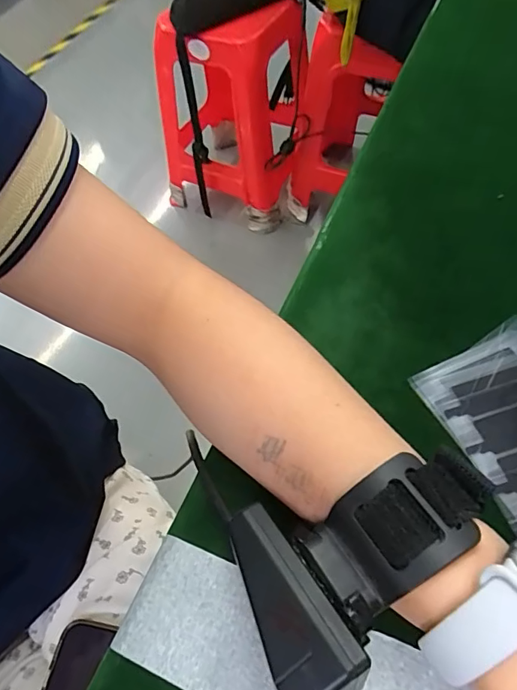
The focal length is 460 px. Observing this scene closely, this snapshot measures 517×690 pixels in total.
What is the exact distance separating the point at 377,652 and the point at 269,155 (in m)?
1.249

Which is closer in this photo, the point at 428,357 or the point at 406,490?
the point at 406,490

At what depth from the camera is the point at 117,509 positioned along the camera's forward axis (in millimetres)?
392

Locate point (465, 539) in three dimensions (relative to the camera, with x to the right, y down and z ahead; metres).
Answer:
(0.065, 0.061, 0.141)

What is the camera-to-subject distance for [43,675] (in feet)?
1.142

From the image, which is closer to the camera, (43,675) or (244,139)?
(43,675)

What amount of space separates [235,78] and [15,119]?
108.1cm

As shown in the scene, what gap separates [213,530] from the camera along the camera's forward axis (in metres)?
0.203

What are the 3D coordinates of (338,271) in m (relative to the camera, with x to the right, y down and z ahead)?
(0.051, -0.045, 0.304)

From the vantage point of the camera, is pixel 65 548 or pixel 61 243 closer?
pixel 61 243

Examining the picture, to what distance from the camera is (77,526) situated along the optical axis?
35.1 cm

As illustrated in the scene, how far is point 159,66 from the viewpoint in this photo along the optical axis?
1.241 metres

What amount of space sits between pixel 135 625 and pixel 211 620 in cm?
3.3

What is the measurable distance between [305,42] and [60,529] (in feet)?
4.105

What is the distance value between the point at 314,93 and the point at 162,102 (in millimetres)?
401

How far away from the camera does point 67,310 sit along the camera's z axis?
22.1 cm

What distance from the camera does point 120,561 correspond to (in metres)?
0.349

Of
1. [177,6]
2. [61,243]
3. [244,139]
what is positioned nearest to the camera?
[61,243]

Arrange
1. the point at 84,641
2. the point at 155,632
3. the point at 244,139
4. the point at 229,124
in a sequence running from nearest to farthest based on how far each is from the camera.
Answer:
the point at 155,632 → the point at 84,641 → the point at 244,139 → the point at 229,124

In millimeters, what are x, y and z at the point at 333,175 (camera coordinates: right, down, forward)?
(193, -431, 1267)

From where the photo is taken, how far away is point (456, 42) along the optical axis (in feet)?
2.129

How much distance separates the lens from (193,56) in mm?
1122

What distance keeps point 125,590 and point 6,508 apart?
0.107 meters
